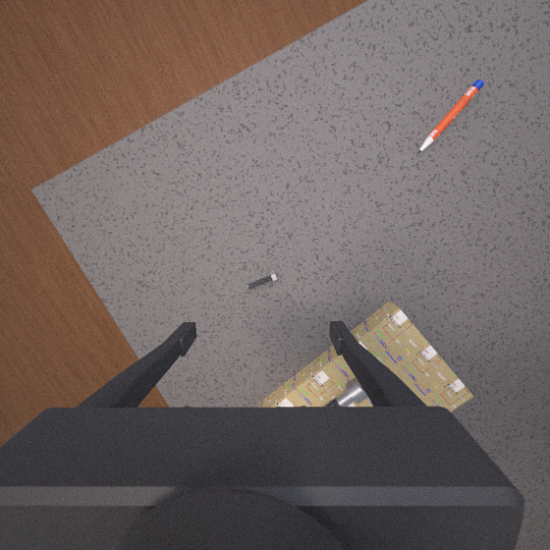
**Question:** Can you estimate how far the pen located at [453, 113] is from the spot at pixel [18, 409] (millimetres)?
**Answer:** 1934 millimetres.

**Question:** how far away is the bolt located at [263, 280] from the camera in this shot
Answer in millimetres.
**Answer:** 322 millimetres.

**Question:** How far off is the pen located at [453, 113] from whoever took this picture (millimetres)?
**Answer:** 281 millimetres.

